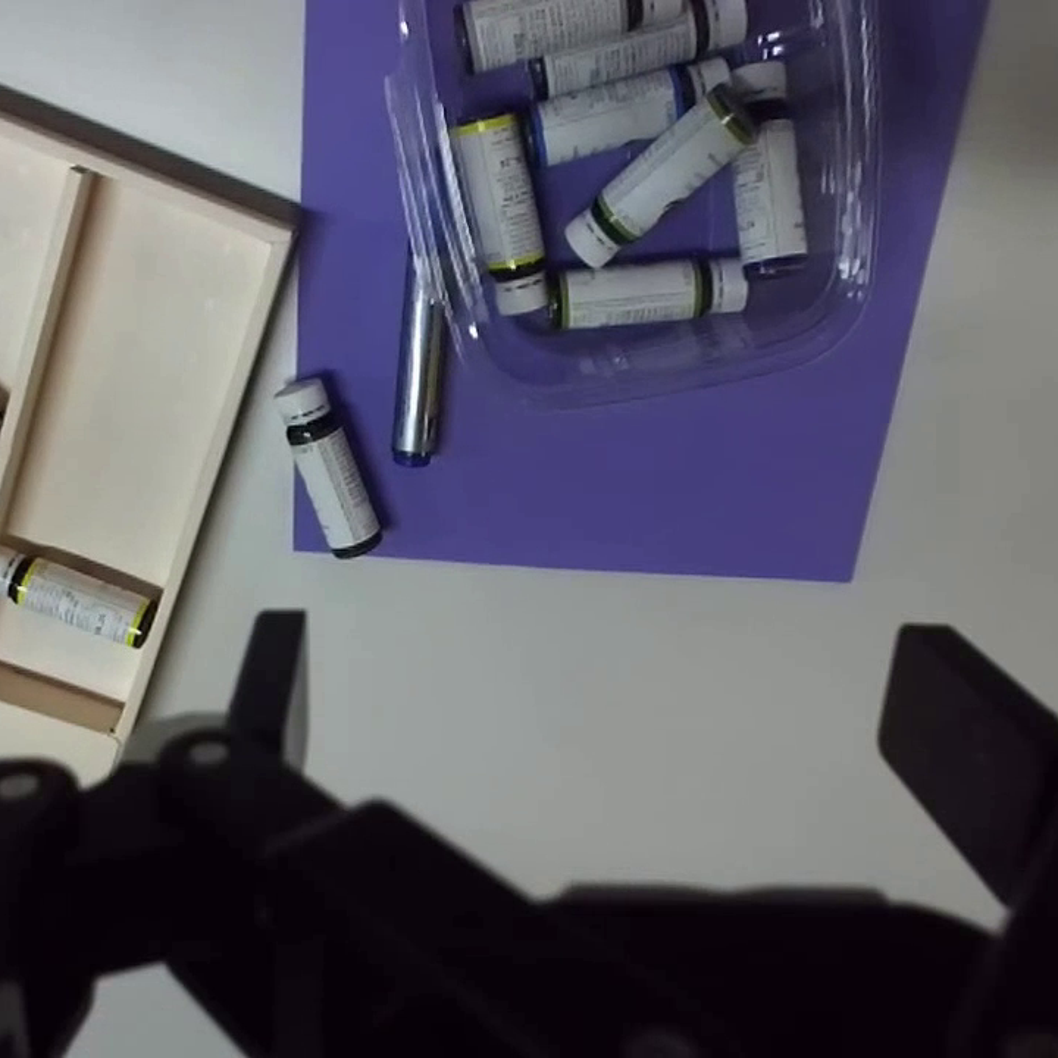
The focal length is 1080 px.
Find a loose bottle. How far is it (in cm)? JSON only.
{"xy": [337, 479], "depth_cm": 46.2}
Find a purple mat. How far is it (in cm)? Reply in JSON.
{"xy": [703, 509], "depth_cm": 48.7}
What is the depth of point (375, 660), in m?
0.523
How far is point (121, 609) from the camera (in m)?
0.492
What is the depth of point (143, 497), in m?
0.491
